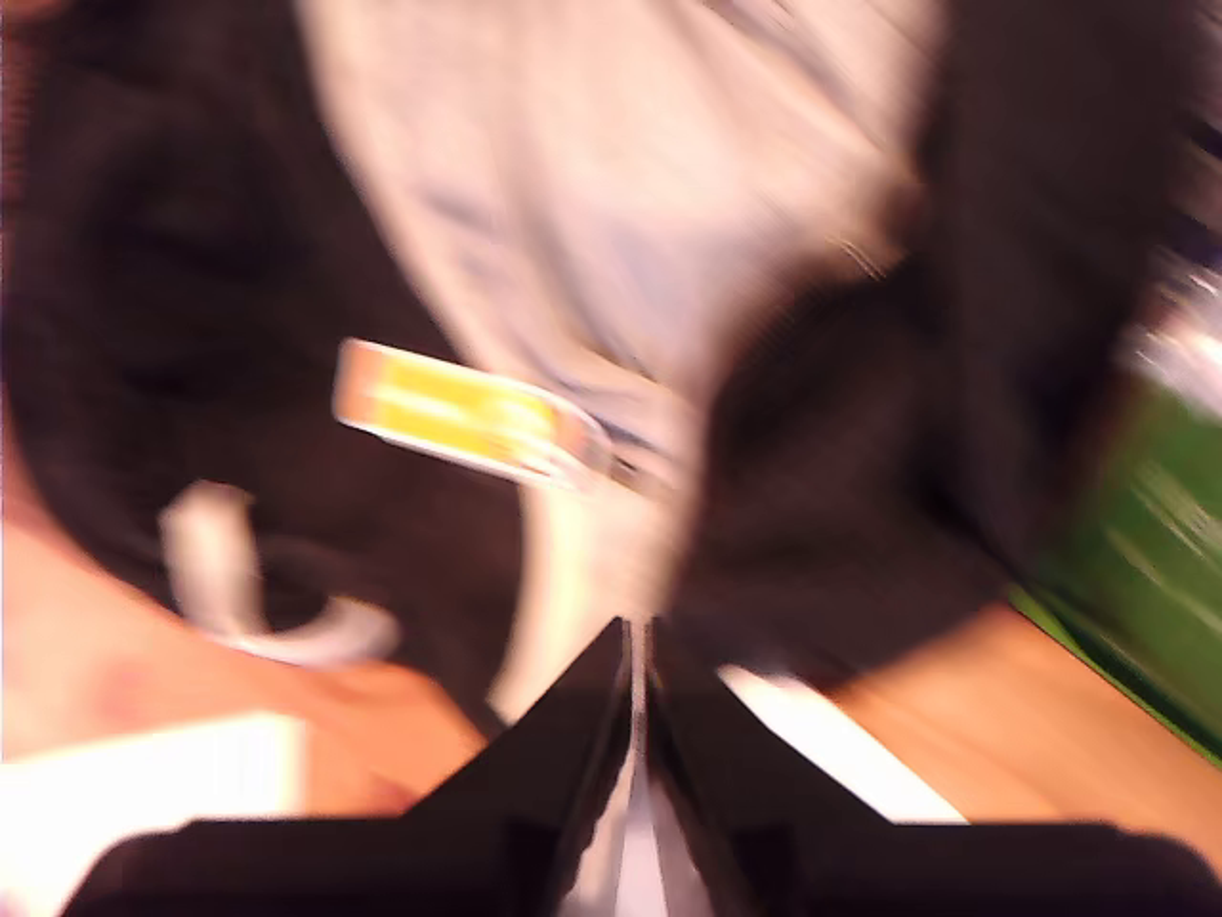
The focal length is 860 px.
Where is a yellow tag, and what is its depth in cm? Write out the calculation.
Pixel: (499, 425)
Edges: (339, 378), (610, 457)
Size in pixels = sqrt((610 - 339)^2 + (457 - 378)^2) = 282 px
Actual size ≈ 11.4 cm
Distance from the camera = focal length * actual size / size in pixels = 860 * 11.4 / 282 = 34.8 cm
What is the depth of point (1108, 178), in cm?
25.4
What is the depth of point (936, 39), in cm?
26.2
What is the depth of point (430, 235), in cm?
31.2
